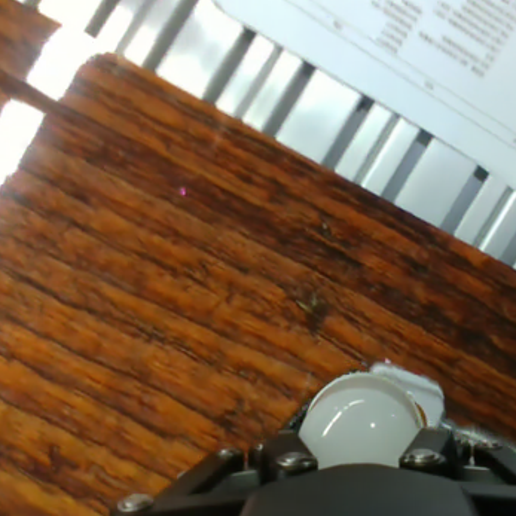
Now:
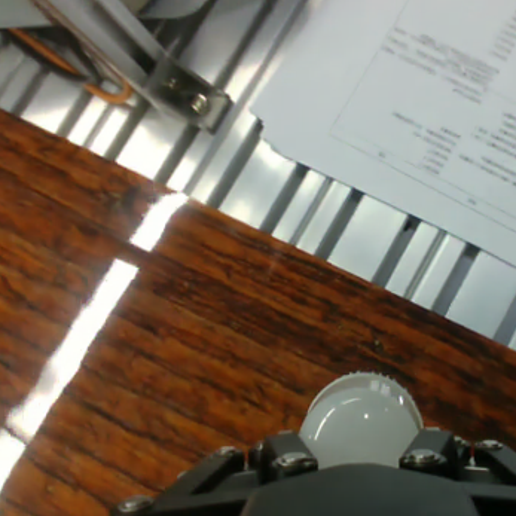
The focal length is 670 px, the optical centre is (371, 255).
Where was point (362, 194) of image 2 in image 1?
[313, 67]
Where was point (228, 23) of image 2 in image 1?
out of view
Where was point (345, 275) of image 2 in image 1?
[295, 156]
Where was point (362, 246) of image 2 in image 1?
[312, 124]
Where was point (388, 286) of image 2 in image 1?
[338, 169]
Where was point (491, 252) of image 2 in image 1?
[444, 139]
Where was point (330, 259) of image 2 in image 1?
[279, 137]
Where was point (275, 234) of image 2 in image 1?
[219, 105]
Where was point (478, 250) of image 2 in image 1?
[431, 137]
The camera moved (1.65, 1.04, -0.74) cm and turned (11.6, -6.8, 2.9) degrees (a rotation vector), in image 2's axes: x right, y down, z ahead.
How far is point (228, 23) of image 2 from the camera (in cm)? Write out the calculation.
Match in image 1: out of view, so can't triangulate
Estimated depth ≈ 45.3 cm
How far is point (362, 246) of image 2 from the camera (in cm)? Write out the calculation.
Match in image 1: (312, 124)
Lens distortion: small
With the camera's turn undone = (312, 124) rotated by (-11.6, 6.8, -2.9) degrees = (389, 263)
Disparity in x = 389 − 362 = 27 px
Pixels from centre = 389 − 371 = 18 px
Depth = (focal length × move right − pixels from centre × move ahead) / disparity = (670 × 1.65 − 18 × (-0.74)) / 27 = (1105.5 − (-13.32)) / 27 = 1118.82 / 27 = 41.4 cm
